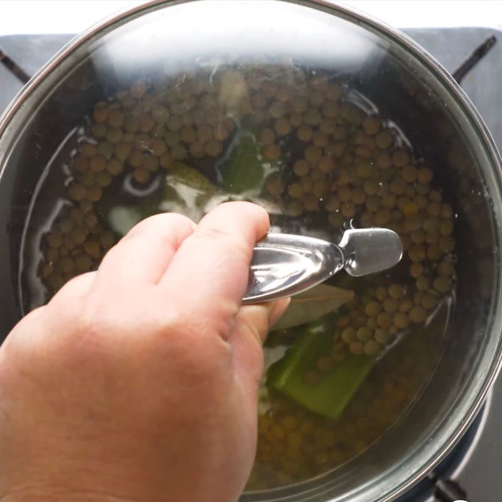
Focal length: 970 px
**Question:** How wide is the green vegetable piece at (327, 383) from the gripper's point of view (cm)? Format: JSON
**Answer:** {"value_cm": 3.3}

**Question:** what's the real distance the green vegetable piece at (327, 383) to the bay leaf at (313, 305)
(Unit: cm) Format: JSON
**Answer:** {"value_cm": 3.3}

